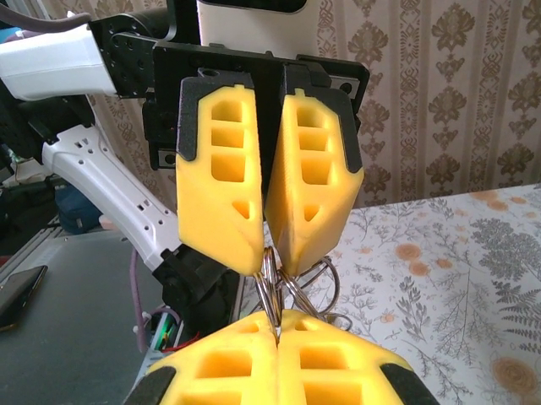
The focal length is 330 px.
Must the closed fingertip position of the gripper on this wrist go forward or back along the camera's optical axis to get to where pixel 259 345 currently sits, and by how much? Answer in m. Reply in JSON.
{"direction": "back", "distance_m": 0.022}

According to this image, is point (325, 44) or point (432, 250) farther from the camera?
point (325, 44)

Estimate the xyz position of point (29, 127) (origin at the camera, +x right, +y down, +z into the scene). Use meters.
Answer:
(-0.272, -0.083, 0.365)

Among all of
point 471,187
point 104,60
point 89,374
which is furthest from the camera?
point 471,187

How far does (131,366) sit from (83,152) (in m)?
0.299

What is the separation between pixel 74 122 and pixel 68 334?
1.162 ft

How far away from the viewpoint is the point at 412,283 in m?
0.479

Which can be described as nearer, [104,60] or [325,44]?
[104,60]

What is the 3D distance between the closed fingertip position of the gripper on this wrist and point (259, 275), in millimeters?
16

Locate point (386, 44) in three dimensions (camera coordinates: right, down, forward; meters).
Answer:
(0.199, -0.277, 0.573)

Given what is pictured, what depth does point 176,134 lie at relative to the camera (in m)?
0.154

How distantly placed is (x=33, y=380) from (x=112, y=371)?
0.121 meters

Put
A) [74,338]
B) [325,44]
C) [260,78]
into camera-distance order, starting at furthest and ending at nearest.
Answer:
[325,44], [74,338], [260,78]

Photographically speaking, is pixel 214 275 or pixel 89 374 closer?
pixel 214 275

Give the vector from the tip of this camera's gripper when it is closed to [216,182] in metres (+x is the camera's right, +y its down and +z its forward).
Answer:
(-0.018, -0.041, 0.004)

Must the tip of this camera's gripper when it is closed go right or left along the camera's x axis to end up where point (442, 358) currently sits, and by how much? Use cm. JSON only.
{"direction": "right", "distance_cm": 19.6}

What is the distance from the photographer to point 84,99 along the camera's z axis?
1.275ft

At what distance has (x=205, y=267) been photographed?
1.356 ft

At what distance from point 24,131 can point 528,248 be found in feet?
2.260

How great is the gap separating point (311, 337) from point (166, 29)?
9.13 inches

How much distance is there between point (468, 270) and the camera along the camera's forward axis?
1.573ft

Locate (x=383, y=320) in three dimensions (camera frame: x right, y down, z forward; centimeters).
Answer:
(14.7, 15.8, 43.8)

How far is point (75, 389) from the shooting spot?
44.3 cm

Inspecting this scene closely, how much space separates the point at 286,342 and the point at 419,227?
22.40 inches

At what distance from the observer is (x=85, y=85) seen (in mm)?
282

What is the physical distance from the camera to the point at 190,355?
6.8cm

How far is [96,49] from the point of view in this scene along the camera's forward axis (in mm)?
247
